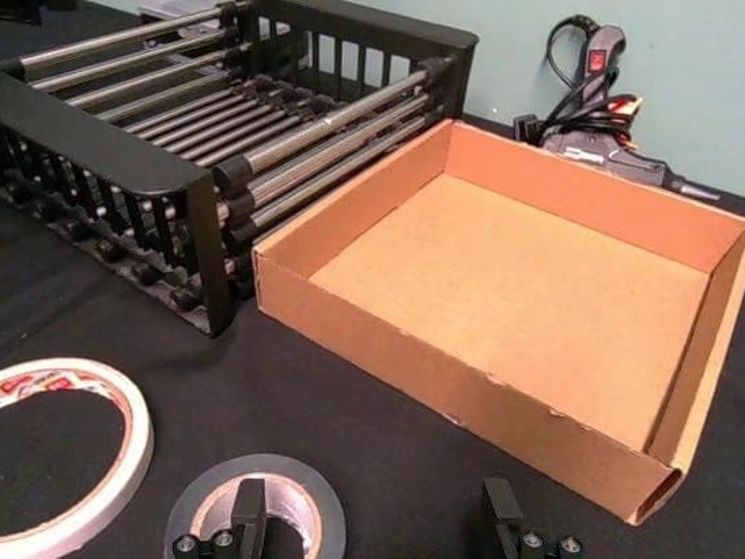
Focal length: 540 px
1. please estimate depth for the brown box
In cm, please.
30.2
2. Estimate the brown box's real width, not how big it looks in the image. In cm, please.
20.5
